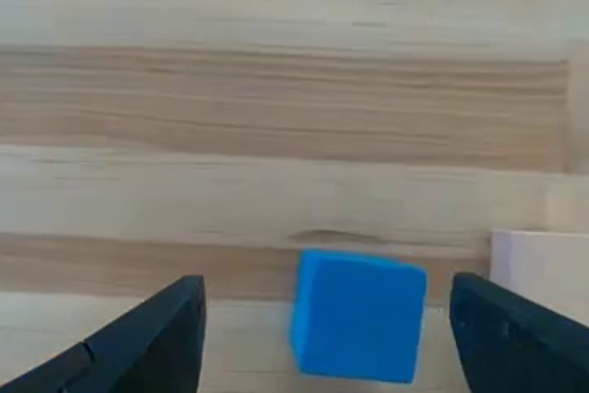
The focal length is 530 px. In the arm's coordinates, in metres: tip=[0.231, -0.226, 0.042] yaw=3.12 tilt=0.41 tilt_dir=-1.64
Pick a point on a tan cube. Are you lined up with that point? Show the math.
Tan cube: pixel (546, 268)
Going straight down, the gripper lands at: (324, 281)
Error right in the picture ≈ 0.071 m
Error up in the picture ≈ 0.002 m
Picture right, in the arm's axes = (cos(yaw), sin(yaw)) = (cos(3.12), sin(3.12)) = (-1.000, 0.022)
Picture up, in the arm's axes = (-sin(yaw), cos(yaw)) = (-0.022, -1.000)
Move = error right × picture right + error up × picture up = 0.071 × (-1.000, 0.022) + 0.002 × (-0.022, -1.000) = (-0.071, 0.000) m
New position = tip + move = (0.231, -0.226) + (-0.071, 0.000) = (0.160, -0.226) m
Distance to move = √((-0.071)² + 0.000²) = 0.071 m
Lined up (within 0.02 m)? 0.071 ≥ 0.02, so no
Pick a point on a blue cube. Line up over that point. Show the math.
Blue cube: pixel (359, 315)
Going straight down, the gripper lands at: (324, 281)
Error right in the picture ≈ 0.009 m
Error up in the picture ≈ -0.009 m
Picture right, in the arm's axes = (cos(yaw), sin(yaw)) = (cos(3.12), sin(3.12)) = (-1.000, 0.022)
Picture up, in the arm's axes = (-sin(yaw), cos(yaw)) = (-0.022, -1.000)
Move = error right × picture right + error up × picture up = 0.009 × (-1.000, 0.022) + (-0.009) × (-0.022, -1.000) = (-0.009, 0.009) m
New position = tip + move = (0.231, -0.226) + (-0.009, 0.009) = (0.222, -0.217) m
Distance to move = √((-0.009)² + 0.009²) = 0.013 m
Lined up to begin with (within 0.02 m)? 0.013 < 0.02, so yes
